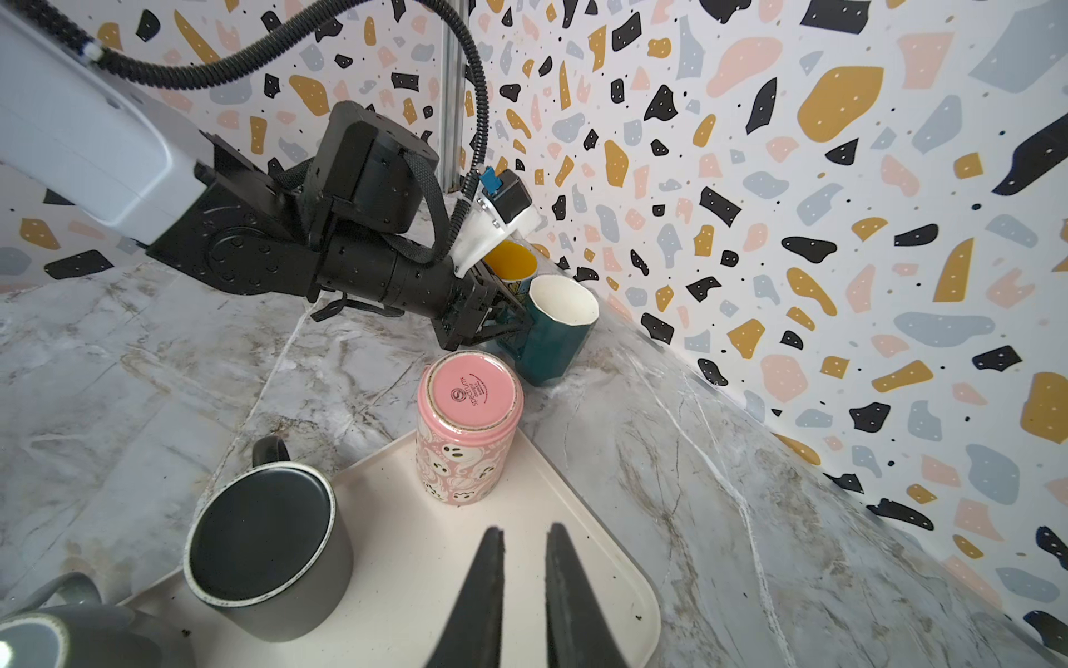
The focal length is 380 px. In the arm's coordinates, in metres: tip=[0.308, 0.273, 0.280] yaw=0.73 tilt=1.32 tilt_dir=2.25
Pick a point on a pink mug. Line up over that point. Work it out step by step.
Pink mug: at (468, 427)
Spot straight below the gripper: below the image
Error right in the image ≈ -0.014 m
Error up in the image ≈ 0.128 m
Image right, in the arm's axes = (cos(yaw), sin(yaw)) = (cos(0.73), sin(0.73)) = (0.745, 0.667)
Image up, in the arm's axes = (-sin(yaw), cos(yaw)) = (-0.667, 0.745)
Move = error right * image right + error up * image up = -0.014 * (0.745, 0.667) + 0.128 * (-0.667, 0.745) = (-0.096, 0.086) m
Goal = tip + move = (0.308, 0.273) + (-0.096, 0.086) = (0.212, 0.359) m
Distance to move = sqrt((-0.096)^2 + 0.086^2) = 0.129 m
Lined up before the move (within 0.02 m)? 0.129 >= 0.02, so no
